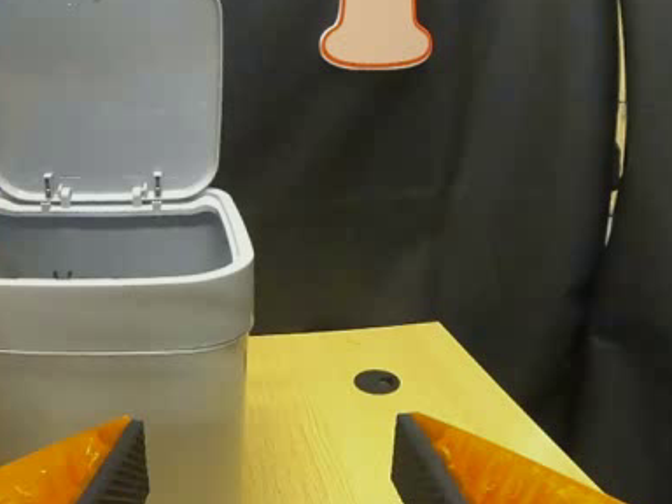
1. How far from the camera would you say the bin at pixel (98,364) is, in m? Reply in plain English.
The bin at pixel (98,364) lies at roughly 0.242 m from the camera.
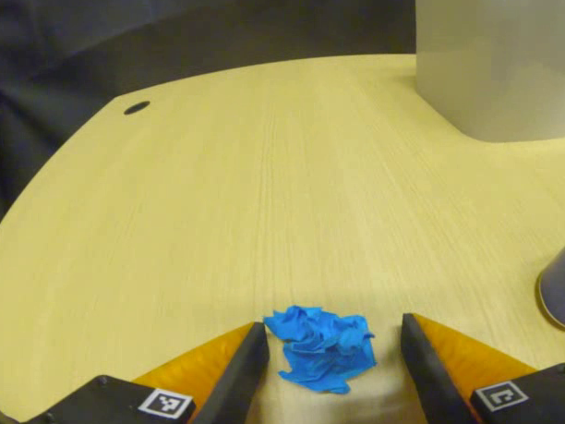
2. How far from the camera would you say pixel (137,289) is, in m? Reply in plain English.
Pixel (137,289) lies at roughly 0.198 m from the camera.
